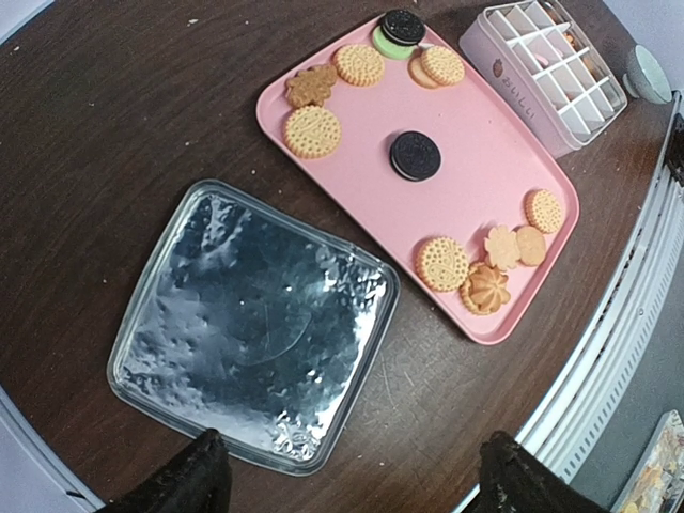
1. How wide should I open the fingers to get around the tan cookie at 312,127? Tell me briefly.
The tan cookie at 312,127: about 0.046 metres.
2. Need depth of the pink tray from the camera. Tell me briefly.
0.335 metres or so.
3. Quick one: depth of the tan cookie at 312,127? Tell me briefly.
Around 0.280 metres.
